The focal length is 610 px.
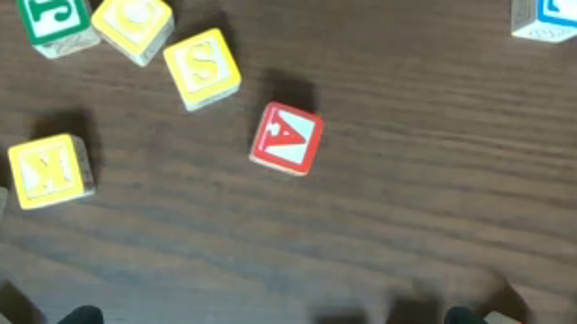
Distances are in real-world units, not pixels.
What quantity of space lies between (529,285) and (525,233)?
0.03 meters

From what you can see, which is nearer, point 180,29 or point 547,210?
point 180,29

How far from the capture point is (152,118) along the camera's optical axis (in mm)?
320

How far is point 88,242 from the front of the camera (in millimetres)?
314

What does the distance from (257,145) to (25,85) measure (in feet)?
0.42

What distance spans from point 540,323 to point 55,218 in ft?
0.87

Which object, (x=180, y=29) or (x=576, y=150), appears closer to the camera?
(x=180, y=29)

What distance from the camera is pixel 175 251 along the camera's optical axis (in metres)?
0.32

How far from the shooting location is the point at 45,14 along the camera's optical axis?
0.29 metres

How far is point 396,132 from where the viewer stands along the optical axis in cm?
33.6

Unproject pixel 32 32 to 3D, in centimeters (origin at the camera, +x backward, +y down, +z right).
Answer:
(-28.5, -6.2, -12.3)

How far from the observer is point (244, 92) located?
326mm

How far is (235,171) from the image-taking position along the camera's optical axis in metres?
0.32

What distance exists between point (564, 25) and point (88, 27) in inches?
9.56

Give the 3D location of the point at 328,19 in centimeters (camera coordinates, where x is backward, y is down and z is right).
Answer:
(-33.4, -7.9, 2.2)

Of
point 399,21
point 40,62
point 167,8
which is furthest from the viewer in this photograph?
point 399,21

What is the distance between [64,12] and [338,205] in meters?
0.17

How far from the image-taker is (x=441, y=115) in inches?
13.36

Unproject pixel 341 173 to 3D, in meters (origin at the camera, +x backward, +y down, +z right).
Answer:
(-0.331, 0.006, 0.028)

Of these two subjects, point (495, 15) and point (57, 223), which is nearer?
point (57, 223)

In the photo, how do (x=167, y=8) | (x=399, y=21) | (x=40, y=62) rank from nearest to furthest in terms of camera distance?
(x=167, y=8), (x=40, y=62), (x=399, y=21)

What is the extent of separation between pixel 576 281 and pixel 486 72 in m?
0.13

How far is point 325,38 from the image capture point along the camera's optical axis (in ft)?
1.09
